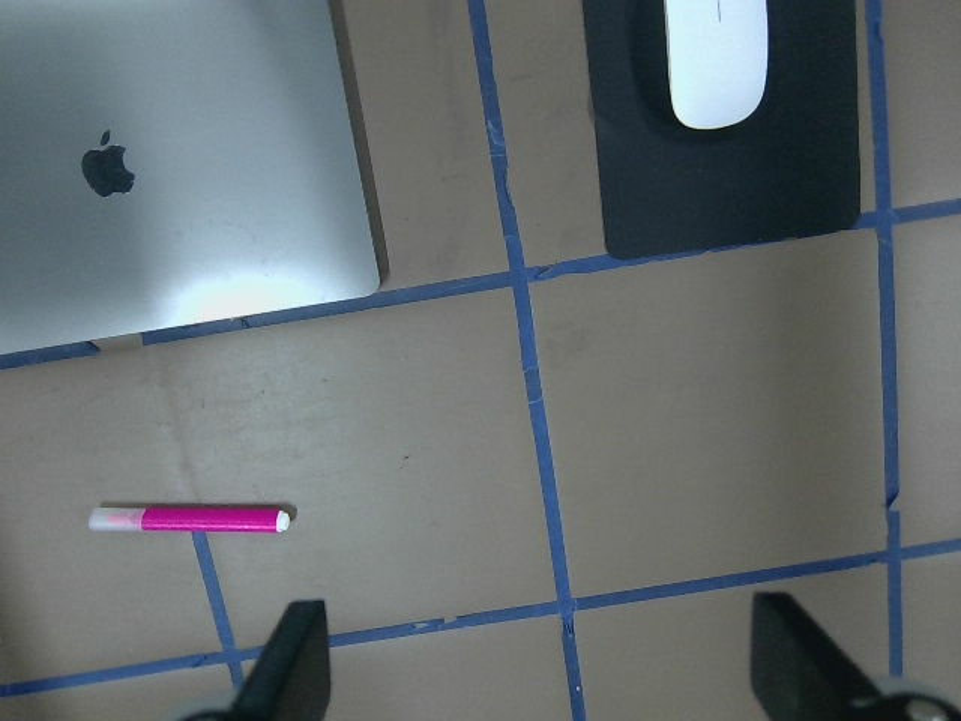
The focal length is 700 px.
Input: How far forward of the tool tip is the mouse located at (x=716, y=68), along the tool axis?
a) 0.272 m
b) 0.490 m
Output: a) 0.272 m
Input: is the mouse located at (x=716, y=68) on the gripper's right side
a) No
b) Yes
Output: b) Yes
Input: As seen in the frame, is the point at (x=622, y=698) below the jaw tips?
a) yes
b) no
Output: a) yes
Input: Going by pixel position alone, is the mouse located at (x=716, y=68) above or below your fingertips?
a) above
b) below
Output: a) above
